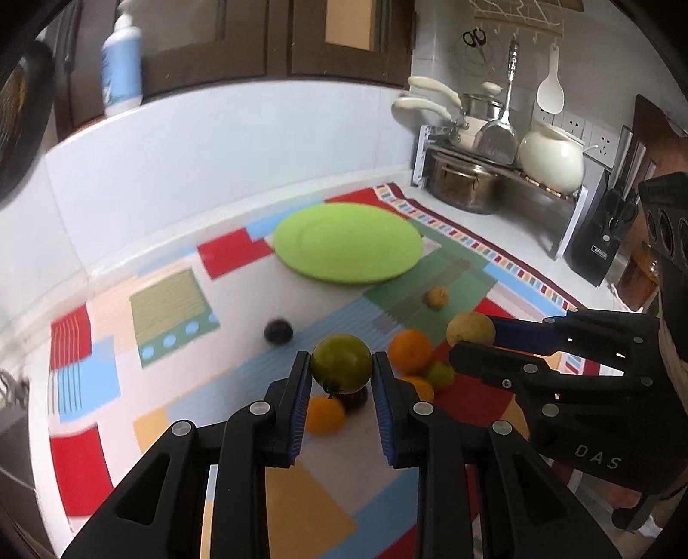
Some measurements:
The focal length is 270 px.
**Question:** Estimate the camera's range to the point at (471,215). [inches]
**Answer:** About 20.8 in.

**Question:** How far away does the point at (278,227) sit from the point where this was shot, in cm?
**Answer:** Looks like 39.1 cm.

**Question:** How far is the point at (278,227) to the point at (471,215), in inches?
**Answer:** I'd say 16.5 in.

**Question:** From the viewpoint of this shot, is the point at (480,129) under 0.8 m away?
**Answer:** yes

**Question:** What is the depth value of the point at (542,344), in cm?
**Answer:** 11.0 cm from the camera.

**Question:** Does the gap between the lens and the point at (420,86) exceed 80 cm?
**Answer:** no

